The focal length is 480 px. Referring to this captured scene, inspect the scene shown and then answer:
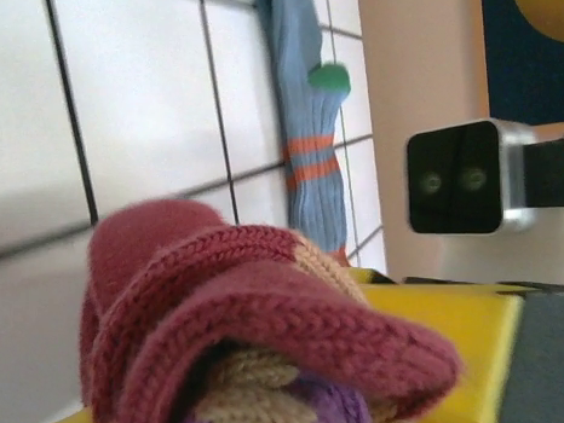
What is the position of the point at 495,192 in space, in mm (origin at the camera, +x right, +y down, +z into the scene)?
(75, -7, 176)

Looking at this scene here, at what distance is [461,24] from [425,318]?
0.505 meters

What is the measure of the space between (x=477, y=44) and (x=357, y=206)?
0.745 feet

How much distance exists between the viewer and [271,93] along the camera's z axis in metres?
0.317

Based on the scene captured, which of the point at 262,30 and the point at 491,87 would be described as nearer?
the point at 262,30

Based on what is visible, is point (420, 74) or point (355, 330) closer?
point (355, 330)

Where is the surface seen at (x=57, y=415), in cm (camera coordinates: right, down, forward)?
(-7.8, 7.1, 15.9)

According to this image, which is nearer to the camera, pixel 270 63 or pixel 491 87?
pixel 270 63

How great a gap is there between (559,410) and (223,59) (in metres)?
0.224

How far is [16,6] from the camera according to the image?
153 mm

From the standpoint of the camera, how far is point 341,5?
0.457m

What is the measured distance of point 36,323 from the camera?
15.4cm

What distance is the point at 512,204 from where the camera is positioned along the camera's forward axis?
0.176 m

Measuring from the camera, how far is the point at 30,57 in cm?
15.7

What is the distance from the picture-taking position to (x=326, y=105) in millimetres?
358

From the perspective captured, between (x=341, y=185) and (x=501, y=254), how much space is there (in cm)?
20.6

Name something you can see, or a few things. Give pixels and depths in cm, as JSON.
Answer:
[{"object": "striped sock", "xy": [242, 352], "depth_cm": 5.7}, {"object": "blue sock", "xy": [300, 122], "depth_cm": 32.7}]

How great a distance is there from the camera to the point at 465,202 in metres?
0.184
